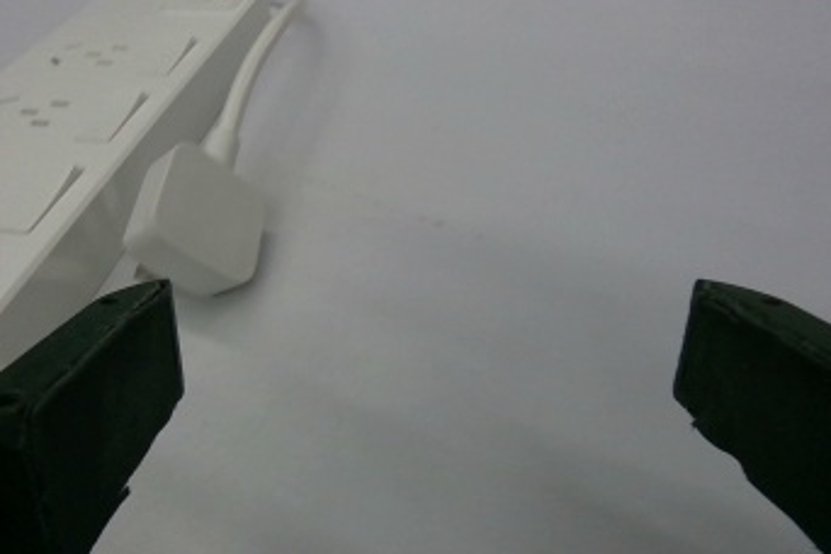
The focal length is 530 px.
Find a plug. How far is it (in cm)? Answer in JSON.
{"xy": [195, 232], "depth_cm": 14.7}
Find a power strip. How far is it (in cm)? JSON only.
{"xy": [1, 198], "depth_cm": 16.3}
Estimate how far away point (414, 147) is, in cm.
20.6
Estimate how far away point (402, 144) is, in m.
0.208
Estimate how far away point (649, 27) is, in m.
0.259
